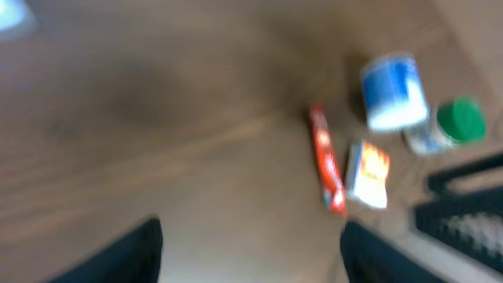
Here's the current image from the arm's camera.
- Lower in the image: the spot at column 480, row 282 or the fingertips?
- The spot at column 480, row 282.
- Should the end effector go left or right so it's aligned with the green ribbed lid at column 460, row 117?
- Right.
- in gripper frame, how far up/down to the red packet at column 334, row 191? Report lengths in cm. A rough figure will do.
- Down: 13 cm.
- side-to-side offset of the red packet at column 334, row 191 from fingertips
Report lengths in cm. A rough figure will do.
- Right: 10 cm.
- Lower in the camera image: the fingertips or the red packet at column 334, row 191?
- The fingertips.
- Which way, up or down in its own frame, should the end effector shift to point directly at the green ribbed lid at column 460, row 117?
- Down.
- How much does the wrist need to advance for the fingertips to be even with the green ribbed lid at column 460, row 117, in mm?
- About 269 mm.
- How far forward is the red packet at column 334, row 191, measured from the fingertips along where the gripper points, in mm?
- About 201 mm.
